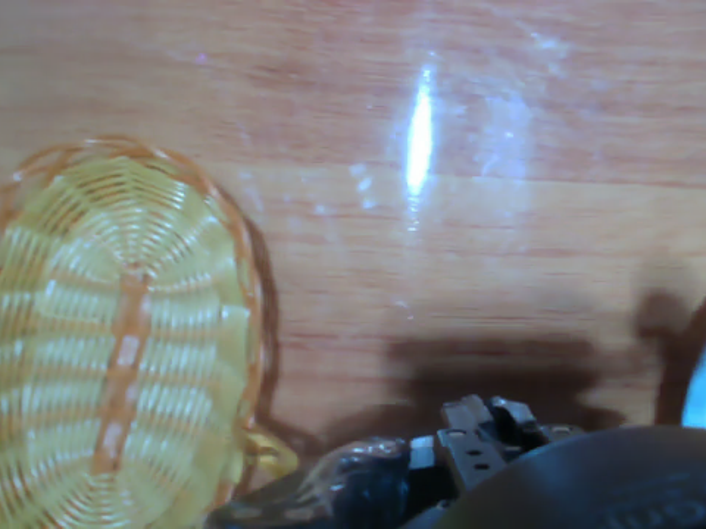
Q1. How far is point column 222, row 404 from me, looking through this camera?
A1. 12.5in

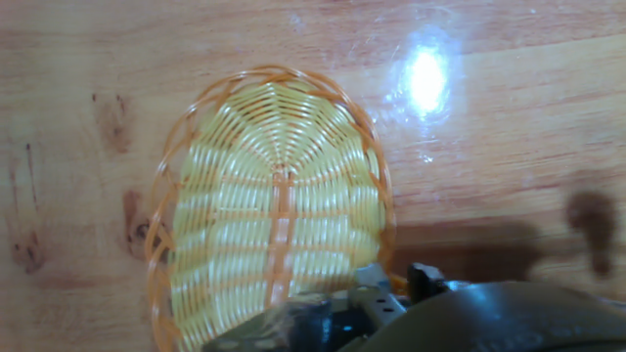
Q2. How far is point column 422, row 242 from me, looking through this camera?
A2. 11.0in

